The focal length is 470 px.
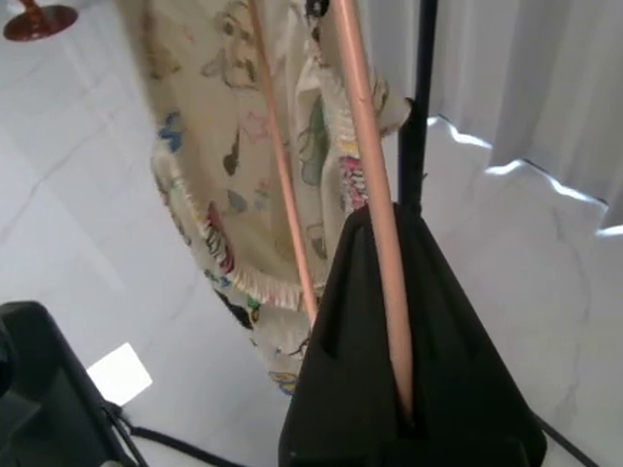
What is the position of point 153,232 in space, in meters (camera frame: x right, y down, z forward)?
(-0.511, -0.003, 1.539)

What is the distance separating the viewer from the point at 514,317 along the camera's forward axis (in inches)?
47.32

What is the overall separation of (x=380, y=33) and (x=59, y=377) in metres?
1.485

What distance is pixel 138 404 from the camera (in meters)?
1.188

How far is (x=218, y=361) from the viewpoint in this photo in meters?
1.236

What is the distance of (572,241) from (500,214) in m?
0.218

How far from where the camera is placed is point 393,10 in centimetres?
151.2

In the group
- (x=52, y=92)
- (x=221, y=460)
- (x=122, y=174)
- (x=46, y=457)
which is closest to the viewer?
(x=46, y=457)

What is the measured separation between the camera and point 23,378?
0.432 metres

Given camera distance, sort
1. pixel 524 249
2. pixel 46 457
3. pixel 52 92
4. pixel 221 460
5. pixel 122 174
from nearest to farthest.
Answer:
pixel 46 457
pixel 221 460
pixel 524 249
pixel 122 174
pixel 52 92

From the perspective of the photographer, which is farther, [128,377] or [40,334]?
[128,377]

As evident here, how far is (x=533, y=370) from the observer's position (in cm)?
111.1

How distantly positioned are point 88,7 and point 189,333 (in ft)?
7.031

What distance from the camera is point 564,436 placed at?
101.1 centimetres

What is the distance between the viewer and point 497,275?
1284 millimetres

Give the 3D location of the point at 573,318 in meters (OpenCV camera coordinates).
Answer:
(0.685, 0.223, 1.171)

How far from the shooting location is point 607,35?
1.051 m

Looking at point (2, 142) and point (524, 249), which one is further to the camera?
point (2, 142)

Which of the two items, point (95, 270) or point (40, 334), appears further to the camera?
point (95, 270)

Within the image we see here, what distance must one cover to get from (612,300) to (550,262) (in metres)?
0.181

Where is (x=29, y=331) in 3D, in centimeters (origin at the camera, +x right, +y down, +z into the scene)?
(-27.1, 9.4, 46.1)

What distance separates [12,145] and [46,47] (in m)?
0.746

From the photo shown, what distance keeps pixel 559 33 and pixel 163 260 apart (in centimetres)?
129.1
